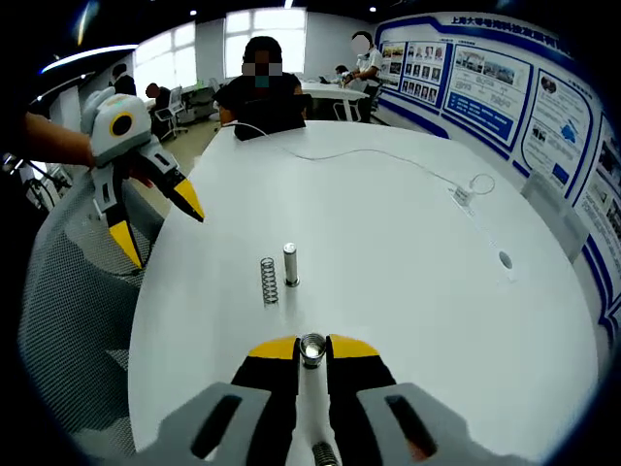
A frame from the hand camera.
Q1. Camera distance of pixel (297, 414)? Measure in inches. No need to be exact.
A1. Maybe 5 inches.

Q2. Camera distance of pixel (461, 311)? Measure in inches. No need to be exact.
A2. Maybe 8 inches.

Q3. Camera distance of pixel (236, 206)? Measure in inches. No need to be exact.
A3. Maybe 12 inches.

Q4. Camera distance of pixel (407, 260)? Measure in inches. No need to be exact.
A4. Maybe 10 inches.

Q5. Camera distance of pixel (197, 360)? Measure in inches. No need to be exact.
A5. Maybe 6 inches.

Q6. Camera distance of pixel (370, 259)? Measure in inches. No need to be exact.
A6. Maybe 10 inches.

